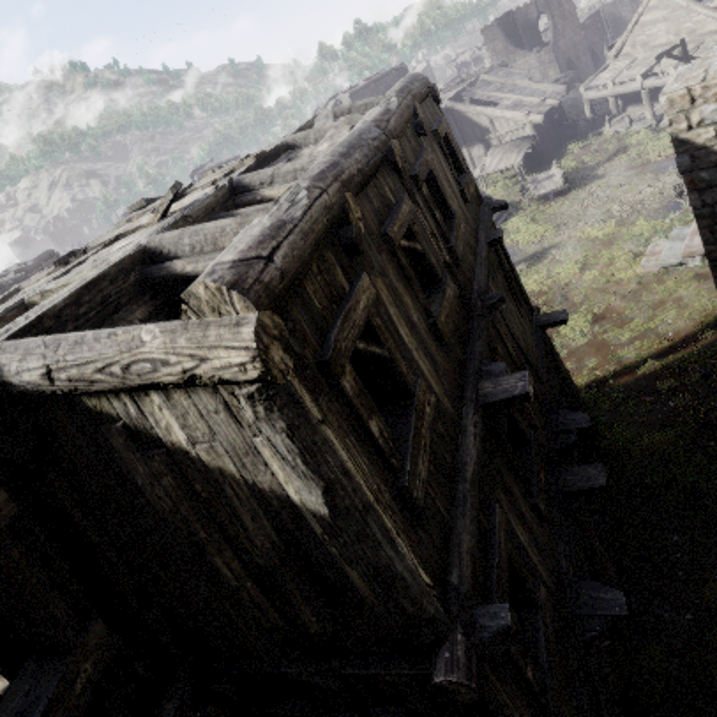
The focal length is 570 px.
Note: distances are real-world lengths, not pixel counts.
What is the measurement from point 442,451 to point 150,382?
283 cm

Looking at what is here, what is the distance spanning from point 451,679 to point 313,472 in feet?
5.37

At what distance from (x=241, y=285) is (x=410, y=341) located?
2567 millimetres

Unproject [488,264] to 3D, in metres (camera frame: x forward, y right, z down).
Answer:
(9.26, 2.08, -1.56)

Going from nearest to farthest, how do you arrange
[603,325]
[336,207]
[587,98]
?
[336,207] → [603,325] → [587,98]

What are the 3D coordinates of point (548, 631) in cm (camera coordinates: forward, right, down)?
(607, 182, 262)

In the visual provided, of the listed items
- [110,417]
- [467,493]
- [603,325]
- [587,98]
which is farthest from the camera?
[587,98]

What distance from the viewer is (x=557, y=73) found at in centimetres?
4966

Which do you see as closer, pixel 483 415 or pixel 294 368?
pixel 294 368

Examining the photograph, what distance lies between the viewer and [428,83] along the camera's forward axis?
10.0 m

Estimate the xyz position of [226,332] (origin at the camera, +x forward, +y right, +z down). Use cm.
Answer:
(323, -77, -15)

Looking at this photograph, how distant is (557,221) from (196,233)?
24.4 meters

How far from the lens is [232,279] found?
3279 millimetres

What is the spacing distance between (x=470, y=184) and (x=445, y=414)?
20.2 ft

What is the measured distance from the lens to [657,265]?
19934 mm

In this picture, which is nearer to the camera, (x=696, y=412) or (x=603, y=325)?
(x=696, y=412)

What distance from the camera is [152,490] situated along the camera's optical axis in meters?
4.07

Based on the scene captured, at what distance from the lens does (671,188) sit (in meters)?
23.0

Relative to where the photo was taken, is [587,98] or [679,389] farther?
[587,98]

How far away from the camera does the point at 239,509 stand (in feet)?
12.9

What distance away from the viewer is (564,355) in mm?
18930

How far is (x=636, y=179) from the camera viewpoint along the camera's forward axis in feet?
87.5

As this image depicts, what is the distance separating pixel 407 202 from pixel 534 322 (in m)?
6.65
